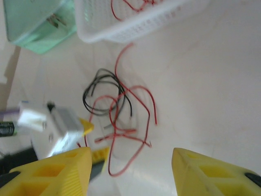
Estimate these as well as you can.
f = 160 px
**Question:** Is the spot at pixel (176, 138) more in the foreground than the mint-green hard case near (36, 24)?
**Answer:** Yes.

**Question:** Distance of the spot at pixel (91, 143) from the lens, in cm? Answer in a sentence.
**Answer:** The estimated depth of the spot at pixel (91, 143) from the camera is 37.8 cm.

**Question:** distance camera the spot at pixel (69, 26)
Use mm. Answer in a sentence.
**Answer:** The depth of the spot at pixel (69, 26) is 413 mm.

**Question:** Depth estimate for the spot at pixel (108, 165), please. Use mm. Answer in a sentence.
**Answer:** The spot at pixel (108, 165) appears at a camera distance of 349 mm.

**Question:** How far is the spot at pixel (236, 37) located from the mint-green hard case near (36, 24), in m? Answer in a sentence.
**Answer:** The direct distance between the spot at pixel (236, 37) and the mint-green hard case near (36, 24) works out to 0.433 m.

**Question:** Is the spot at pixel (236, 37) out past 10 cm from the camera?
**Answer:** Yes.

